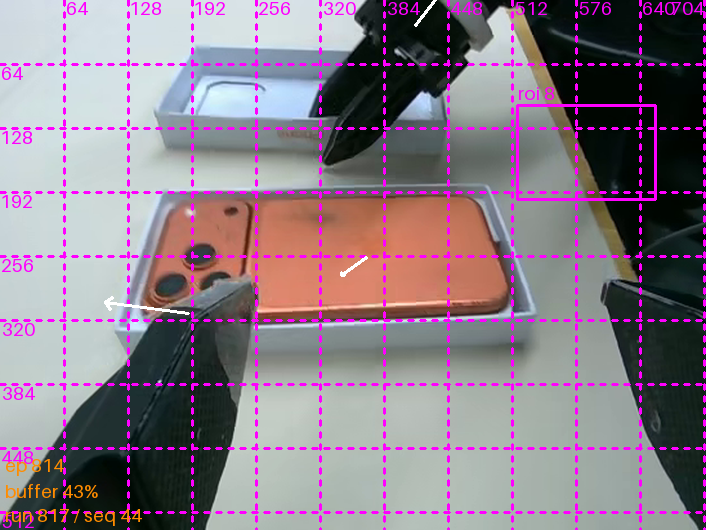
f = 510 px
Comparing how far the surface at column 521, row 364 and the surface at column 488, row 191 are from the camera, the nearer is the surface at column 521, row 364.
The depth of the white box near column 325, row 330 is 21 cm.
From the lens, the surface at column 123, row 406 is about 6 cm away.
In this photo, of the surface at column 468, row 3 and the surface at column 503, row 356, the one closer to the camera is the surface at column 503, row 356.
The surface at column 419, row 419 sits 19 cm from the camera.
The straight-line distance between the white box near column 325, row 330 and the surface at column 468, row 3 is 18 cm.
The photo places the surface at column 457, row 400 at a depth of 20 cm.
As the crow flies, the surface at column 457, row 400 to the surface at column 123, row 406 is 16 cm.
